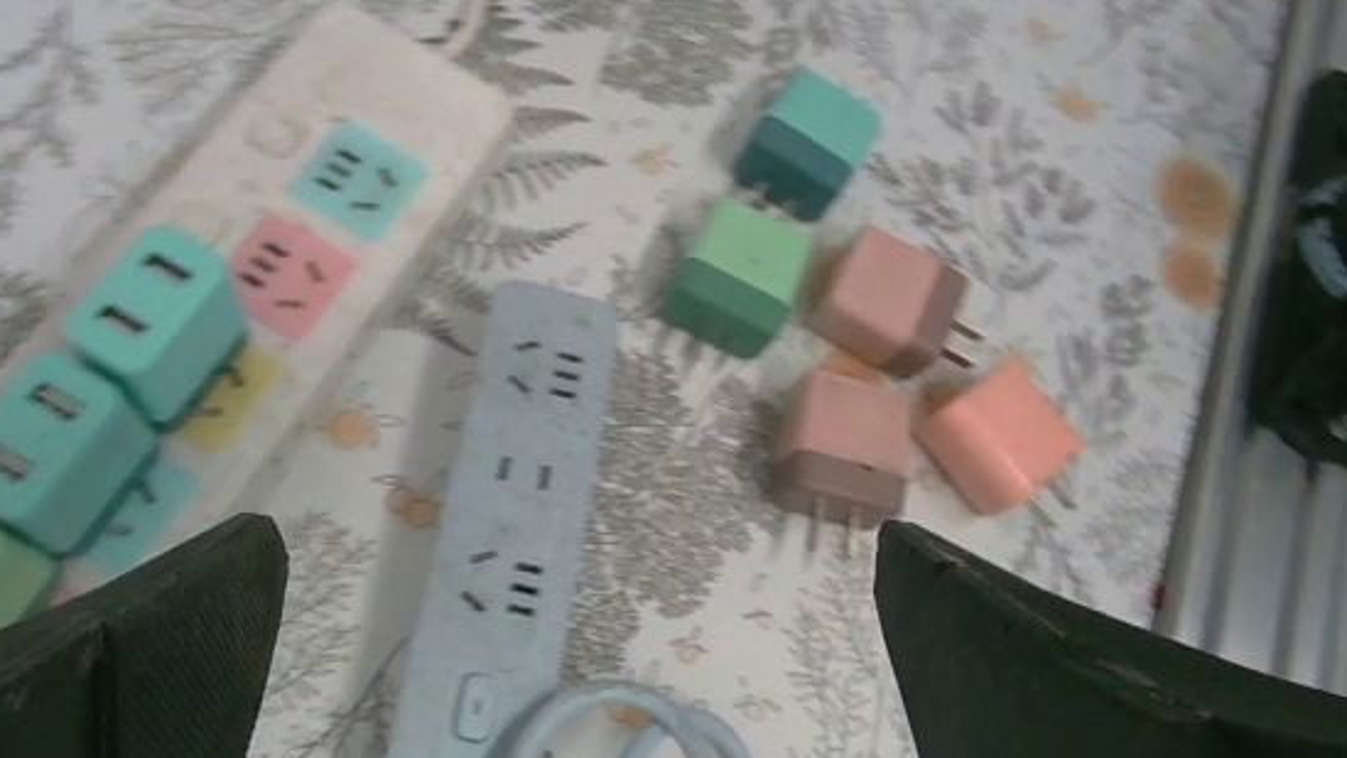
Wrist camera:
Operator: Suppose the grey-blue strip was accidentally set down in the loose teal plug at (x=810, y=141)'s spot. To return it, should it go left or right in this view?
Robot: left
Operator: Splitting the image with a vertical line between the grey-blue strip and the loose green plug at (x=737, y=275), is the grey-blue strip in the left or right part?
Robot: left
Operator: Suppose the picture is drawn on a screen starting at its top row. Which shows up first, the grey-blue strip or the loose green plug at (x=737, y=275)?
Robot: the loose green plug
